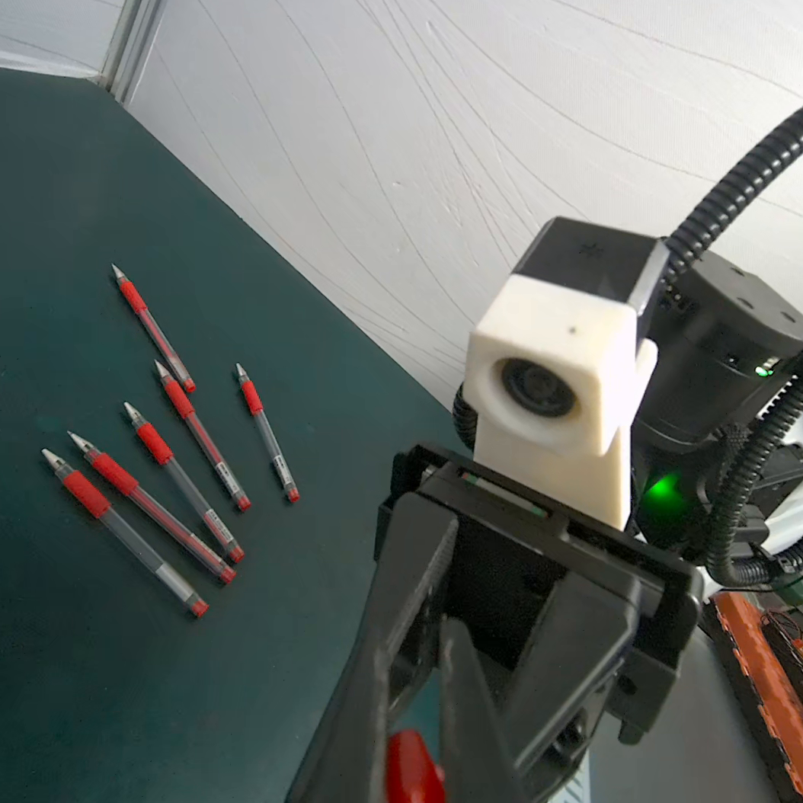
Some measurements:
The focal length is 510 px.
Question: how far should the hand go to the side and up or down to be in front of the pen cap seen at column 415, row 788
I need it in cm. Digits only. Use signs: + is right and up.
Answer: [+0.1, -0.3]

